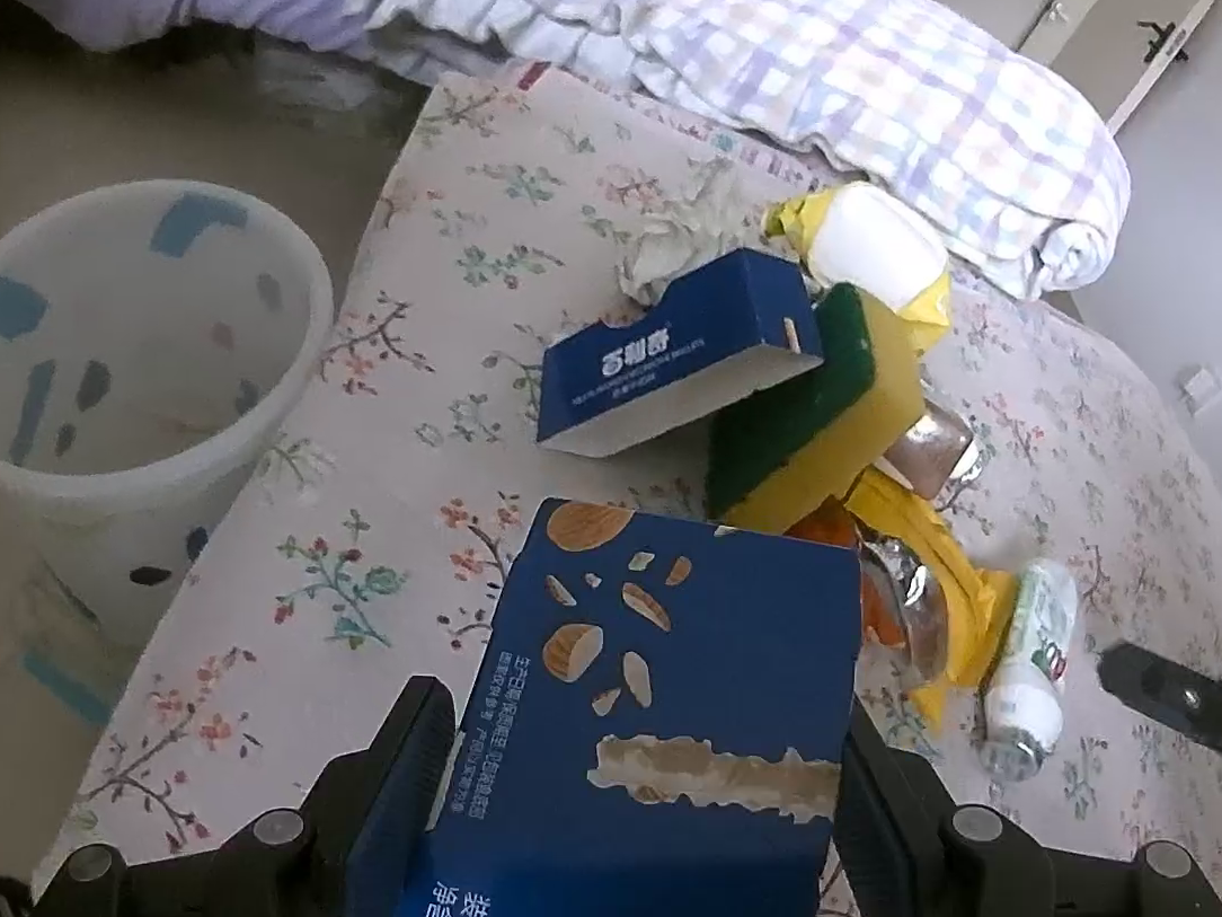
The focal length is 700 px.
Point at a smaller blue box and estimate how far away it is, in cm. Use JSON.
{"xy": [676, 355], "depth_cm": 22.1}
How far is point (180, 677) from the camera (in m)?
0.158
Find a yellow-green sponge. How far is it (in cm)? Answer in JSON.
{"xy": [812, 417], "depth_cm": 21.5}
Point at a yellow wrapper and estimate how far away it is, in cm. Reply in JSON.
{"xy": [947, 569], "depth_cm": 25.8}
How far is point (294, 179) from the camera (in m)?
0.754
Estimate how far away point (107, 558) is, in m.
0.220
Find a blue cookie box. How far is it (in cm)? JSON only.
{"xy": [654, 767], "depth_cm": 8.6}
